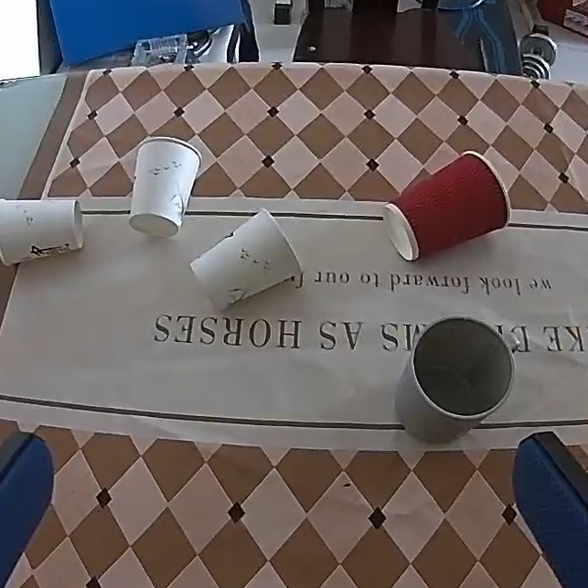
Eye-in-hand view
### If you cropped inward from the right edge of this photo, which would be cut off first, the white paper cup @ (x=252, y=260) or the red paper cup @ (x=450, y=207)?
the red paper cup

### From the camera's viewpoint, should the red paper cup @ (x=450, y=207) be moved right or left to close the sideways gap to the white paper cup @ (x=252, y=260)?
left

